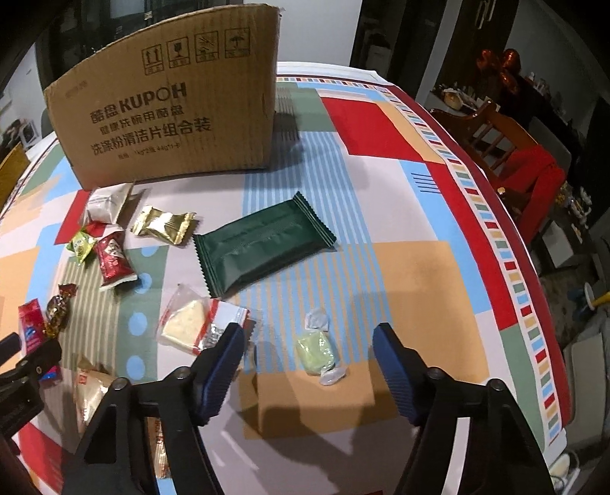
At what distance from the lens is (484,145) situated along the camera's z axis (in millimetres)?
1743

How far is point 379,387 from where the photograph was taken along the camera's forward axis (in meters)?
0.127

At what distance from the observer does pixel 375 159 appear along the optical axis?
236 millimetres

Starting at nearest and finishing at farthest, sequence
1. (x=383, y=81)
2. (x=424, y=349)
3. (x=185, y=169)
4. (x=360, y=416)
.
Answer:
(x=360, y=416) → (x=424, y=349) → (x=185, y=169) → (x=383, y=81)

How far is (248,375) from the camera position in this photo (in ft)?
0.408

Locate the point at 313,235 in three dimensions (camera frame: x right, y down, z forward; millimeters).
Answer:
(3, -19, 165)

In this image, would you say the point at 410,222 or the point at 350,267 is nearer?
the point at 350,267

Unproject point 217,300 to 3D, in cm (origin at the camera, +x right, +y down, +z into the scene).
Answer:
(-5.6, 2.3, 13.6)

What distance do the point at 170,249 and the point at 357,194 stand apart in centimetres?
16.5

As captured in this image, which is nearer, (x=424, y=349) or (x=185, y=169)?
(x=424, y=349)

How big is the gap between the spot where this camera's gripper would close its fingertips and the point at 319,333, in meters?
0.010

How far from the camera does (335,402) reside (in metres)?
0.121

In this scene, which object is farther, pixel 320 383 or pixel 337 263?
pixel 337 263

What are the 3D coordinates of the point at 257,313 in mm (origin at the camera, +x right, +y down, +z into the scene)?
(-32, 33, 143)

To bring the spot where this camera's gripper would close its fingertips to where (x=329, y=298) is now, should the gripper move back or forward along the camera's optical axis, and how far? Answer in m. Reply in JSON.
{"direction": "forward", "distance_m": 0.024}

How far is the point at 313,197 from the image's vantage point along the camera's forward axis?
19.7 centimetres

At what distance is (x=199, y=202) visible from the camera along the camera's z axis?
184 mm

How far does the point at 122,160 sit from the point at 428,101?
256.5 centimetres

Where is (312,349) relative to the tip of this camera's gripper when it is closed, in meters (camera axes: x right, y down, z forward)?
(0.001, 0.014, 0.001)

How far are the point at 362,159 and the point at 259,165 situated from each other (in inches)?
4.40

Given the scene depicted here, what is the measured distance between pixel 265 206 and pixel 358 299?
104 millimetres

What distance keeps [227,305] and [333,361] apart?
0.070 m

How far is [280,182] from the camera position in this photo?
203 millimetres

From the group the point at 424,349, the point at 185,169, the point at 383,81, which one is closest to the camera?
the point at 424,349

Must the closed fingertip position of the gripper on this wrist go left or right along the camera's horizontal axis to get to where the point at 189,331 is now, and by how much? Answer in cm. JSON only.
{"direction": "left", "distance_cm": 7.2}

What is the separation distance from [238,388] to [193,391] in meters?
0.061

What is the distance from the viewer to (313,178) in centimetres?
20.9
